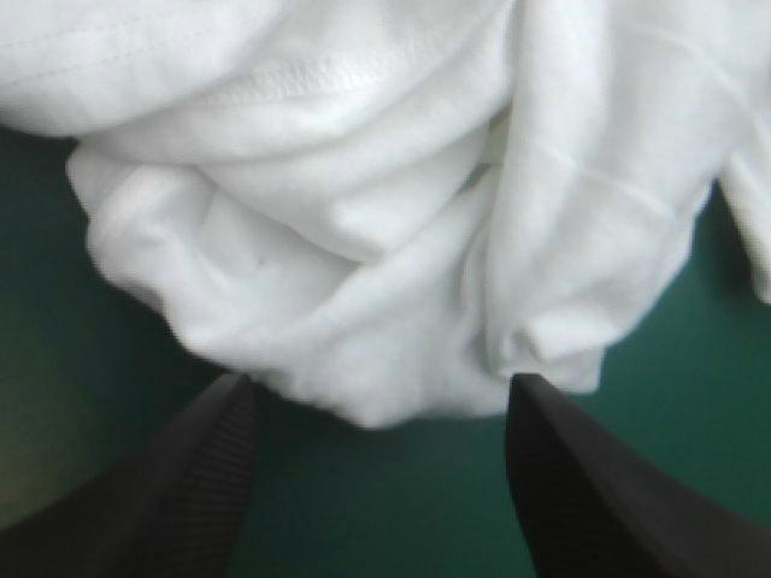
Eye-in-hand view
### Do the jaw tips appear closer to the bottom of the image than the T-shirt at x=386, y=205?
Yes.

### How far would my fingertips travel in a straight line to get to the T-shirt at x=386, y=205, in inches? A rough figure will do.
About 2 inches.

